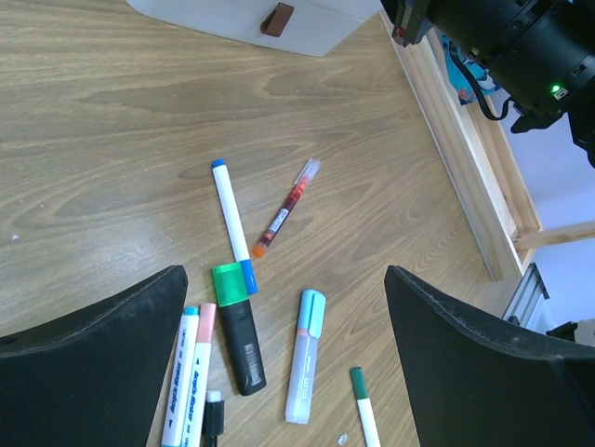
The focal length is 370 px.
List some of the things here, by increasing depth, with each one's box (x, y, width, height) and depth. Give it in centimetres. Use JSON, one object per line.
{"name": "white marker pink cap", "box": [196, 303, 21, 41], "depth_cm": 28.3}
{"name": "black marker", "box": [213, 263, 53, 133], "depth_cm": 29.3}
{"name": "black marker green cap", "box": [213, 263, 35, 44], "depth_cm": 29.6}
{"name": "white marker green cap", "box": [350, 367, 30, 80], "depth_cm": 36.8}
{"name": "orange red pen", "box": [252, 158, 69, 100], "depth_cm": 40.3}
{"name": "wooden frame", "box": [390, 31, 205, 248], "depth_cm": 77.2}

